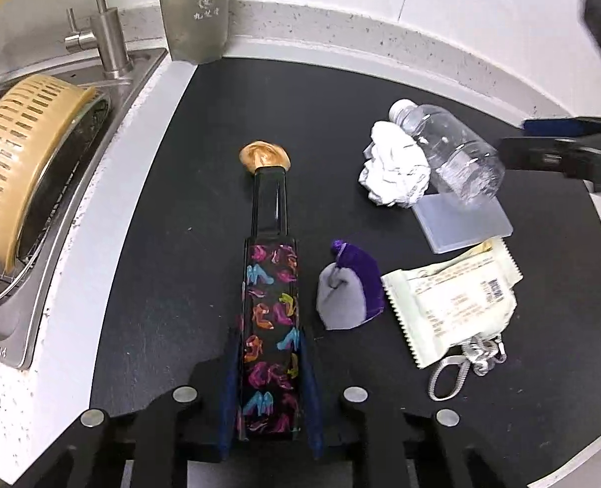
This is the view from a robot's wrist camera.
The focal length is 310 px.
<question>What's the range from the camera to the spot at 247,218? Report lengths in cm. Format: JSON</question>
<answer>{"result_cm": 20.9}</answer>
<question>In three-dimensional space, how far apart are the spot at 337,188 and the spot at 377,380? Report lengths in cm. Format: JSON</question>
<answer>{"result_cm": 14.2}</answer>
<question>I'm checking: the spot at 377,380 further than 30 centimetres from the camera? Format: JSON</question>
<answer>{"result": false}</answer>
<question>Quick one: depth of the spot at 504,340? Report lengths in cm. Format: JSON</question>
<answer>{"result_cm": 19.6}</answer>
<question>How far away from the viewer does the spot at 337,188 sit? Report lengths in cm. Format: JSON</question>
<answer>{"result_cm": 23.5}</answer>
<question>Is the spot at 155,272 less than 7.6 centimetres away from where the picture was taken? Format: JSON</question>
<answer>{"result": false}</answer>
